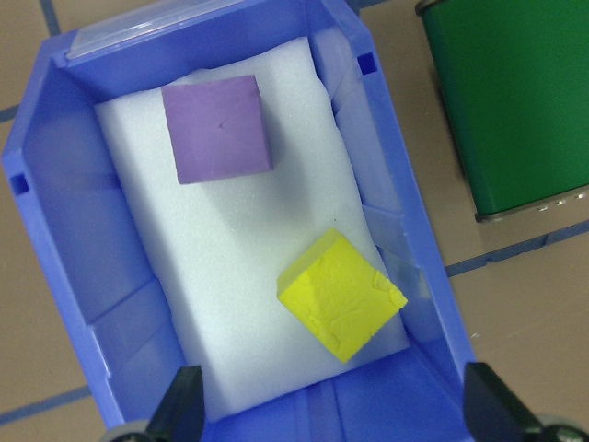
Q: How far is the yellow block at (340, 293) from me, looking through this camera? Measure in meters.
A: Around 0.271 m.
Q: How far back from the lens is the purple block at (218, 127)? Measure in meters.
A: Around 0.263 m.
Q: what is distance of the point at (544, 373) to the camera
Measure in meters.
A: Around 0.374 m.
Q: The point at (486, 184) or the point at (464, 226), farther from camera?
A: The point at (464, 226).
